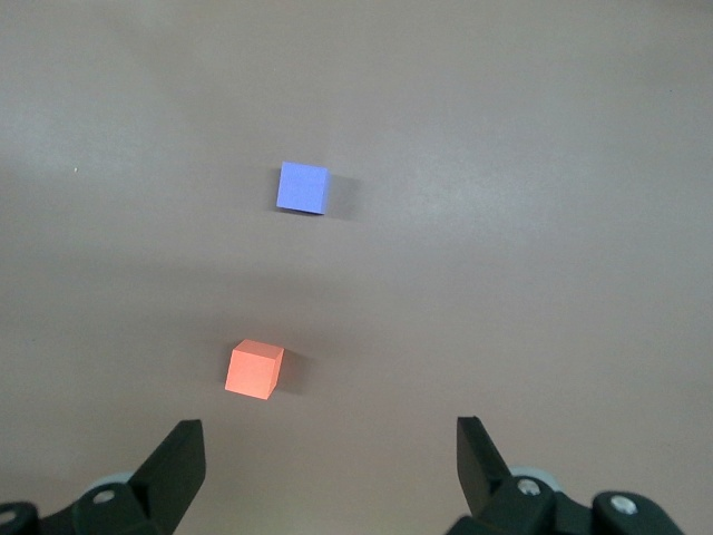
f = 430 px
required vertical fingertip shift to the blue block near (x=303, y=192), wrist frame (centimeters; count down as positive): -11.3
the blue block near (x=303, y=192) horizontal side vs hand: left
the blue block near (x=303, y=192) along-axis distance ahead of gripper (centimeters): 42.2
